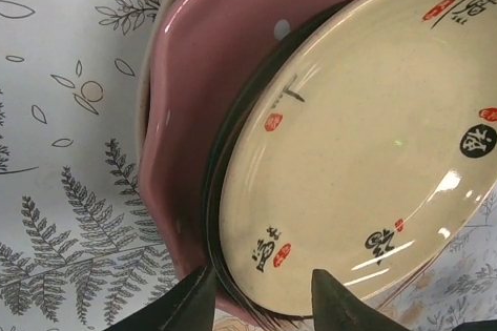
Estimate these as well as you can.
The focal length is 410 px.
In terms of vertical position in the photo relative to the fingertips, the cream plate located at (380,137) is further up.
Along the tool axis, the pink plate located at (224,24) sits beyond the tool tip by 60 mm.
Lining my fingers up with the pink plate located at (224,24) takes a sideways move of 13 mm to the left.
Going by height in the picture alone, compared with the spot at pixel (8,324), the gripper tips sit higher.
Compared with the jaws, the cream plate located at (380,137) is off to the right.
